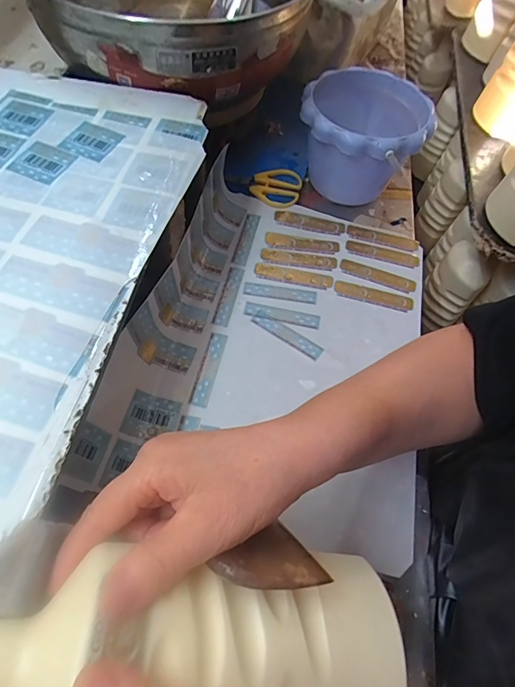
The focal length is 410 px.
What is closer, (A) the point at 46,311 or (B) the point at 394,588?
(A) the point at 46,311

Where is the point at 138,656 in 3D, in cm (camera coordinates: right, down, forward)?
(-5.1, 13.4, 17.7)

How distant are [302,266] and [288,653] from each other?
0.39 meters

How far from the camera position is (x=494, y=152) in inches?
24.33

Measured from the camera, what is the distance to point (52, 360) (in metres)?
0.28

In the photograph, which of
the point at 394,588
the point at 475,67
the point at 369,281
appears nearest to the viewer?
the point at 394,588

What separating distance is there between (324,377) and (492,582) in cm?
22.4

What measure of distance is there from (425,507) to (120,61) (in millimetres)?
503

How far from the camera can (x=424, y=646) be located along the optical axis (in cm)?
31.9

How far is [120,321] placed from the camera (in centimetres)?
29.4

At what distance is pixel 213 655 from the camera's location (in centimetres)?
18.6

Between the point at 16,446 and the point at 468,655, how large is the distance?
289mm

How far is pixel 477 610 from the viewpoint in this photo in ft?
0.77

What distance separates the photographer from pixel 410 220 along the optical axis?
1.805 ft

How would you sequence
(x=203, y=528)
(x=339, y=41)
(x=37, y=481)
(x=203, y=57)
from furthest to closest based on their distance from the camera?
1. (x=339, y=41)
2. (x=203, y=57)
3. (x=37, y=481)
4. (x=203, y=528)

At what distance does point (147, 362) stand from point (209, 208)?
201 millimetres

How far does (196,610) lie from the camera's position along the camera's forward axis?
0.640 feet

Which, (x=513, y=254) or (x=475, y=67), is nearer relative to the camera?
(x=513, y=254)

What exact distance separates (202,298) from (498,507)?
33.3cm

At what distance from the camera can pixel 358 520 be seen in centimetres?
36.4

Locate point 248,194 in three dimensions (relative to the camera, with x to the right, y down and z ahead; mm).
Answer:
(-12, -194, 537)

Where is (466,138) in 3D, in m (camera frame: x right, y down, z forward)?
(0.313, -0.305, 0.615)

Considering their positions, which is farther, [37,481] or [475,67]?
[475,67]
